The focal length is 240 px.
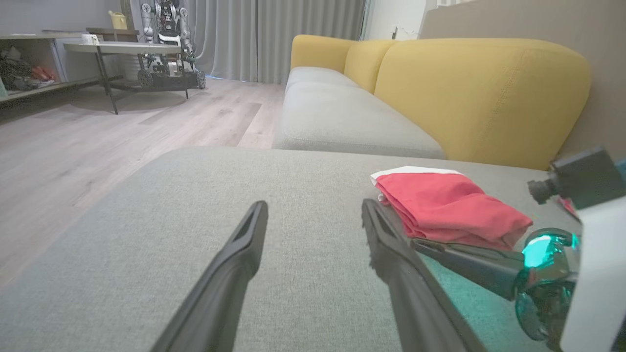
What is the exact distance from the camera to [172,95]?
7.659ft

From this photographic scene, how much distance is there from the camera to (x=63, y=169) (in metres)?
1.04

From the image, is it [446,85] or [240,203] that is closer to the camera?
[240,203]

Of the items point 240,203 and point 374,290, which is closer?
point 374,290

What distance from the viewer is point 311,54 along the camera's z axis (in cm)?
265.5

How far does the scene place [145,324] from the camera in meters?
0.20

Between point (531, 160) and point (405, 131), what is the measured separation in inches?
15.18

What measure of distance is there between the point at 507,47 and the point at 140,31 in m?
3.31

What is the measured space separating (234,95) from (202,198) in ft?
8.26

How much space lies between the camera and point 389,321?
0.22 metres

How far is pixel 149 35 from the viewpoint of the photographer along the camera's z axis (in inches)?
91.07

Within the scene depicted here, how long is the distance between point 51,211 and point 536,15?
6.338 ft

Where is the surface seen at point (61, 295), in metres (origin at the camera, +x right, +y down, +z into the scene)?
(-0.235, 0.118, 0.211)

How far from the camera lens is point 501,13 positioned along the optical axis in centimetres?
100.8

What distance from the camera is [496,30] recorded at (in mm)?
1029

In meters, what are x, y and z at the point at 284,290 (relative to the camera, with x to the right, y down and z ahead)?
(-0.027, 0.118, 0.232)

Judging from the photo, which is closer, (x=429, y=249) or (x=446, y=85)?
(x=429, y=249)

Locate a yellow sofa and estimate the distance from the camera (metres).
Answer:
[479, 93], 0.698 metres
